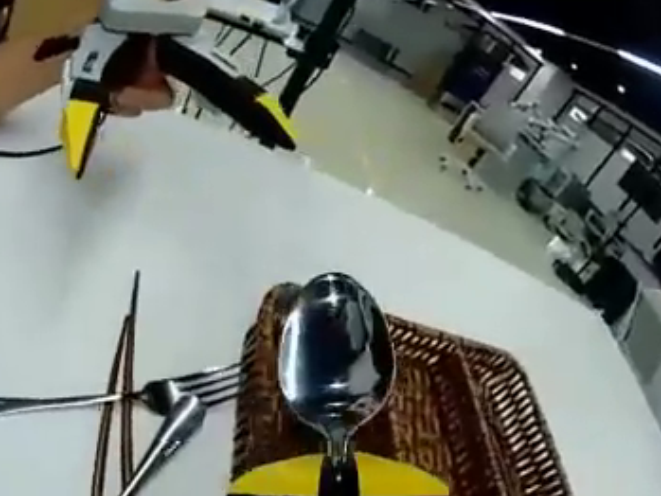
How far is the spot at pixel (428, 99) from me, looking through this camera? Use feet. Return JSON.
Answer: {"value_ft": 17.4}
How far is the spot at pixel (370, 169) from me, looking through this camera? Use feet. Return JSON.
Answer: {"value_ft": 9.6}
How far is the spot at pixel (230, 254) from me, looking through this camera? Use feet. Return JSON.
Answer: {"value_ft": 1.1}
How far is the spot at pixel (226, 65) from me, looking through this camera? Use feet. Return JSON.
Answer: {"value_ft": 0.9}
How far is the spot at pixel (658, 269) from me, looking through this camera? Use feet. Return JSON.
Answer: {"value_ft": 10.2}
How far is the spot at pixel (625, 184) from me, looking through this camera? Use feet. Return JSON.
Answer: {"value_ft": 9.9}
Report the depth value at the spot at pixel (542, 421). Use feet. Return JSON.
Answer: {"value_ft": 0.9}
